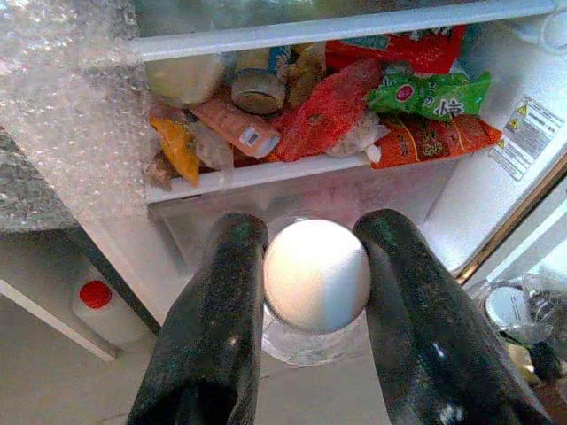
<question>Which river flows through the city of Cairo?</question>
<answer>The Nile</answer>
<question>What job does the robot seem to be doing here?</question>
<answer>Moving a white-topped item at a fridge</answer>
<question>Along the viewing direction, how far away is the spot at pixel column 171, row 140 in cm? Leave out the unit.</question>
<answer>48.7</answer>
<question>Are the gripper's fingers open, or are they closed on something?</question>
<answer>The gripper appears closed around a round, white-topped object.</answer>
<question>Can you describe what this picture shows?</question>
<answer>Two dark gripper fingers hold a round white-topped object in front of an open fridge with a shelf full of colorful food packages.</answer>
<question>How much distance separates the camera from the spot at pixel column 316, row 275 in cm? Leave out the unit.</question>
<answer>8.4</answer>
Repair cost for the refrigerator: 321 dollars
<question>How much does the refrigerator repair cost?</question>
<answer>321 dollars</answer>
